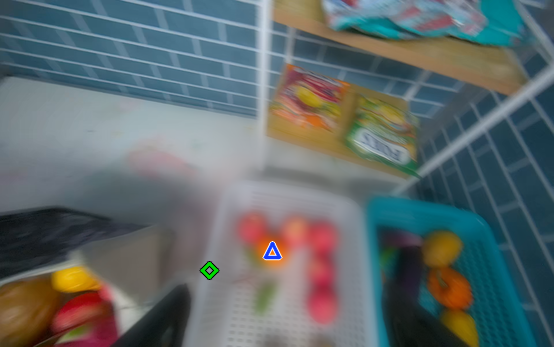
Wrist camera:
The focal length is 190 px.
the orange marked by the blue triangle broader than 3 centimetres yes
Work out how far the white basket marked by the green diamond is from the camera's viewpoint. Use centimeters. 29.1 centimetres
